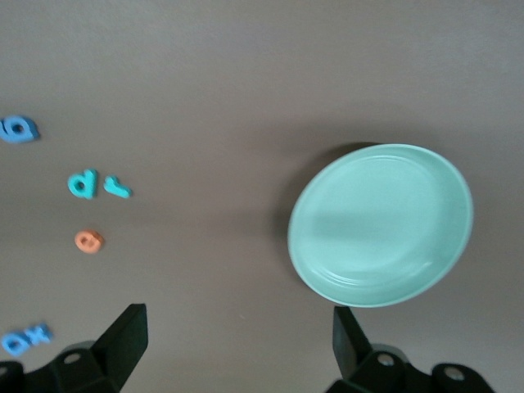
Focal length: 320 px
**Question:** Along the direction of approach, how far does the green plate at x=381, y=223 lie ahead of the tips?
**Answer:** Roughly 7.8 inches.

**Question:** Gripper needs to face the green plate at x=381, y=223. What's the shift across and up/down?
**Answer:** Right: 5.8 inches and up: 0.3 inches.

